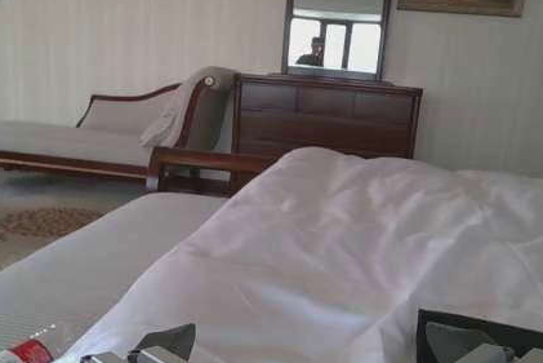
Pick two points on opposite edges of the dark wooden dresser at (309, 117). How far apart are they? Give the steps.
Physical size ≈ 112.7 cm
Edges: (235, 114), (417, 122)
Size in the image = sqrt((417 - 235)^2 + (122 - 114)^2) = 182 px
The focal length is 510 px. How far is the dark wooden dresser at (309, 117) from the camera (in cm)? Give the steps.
Distance = focal length * physical size / size in the image = 510 * 112.7 / 182 = 315.8 cm
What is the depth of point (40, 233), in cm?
256.1
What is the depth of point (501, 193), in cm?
126.0
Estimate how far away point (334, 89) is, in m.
3.107
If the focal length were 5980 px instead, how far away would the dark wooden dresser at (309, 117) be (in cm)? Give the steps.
Distance = focal length * physical size / size in the image = 5980 * 112.7 / 182 = 3703.0 cm
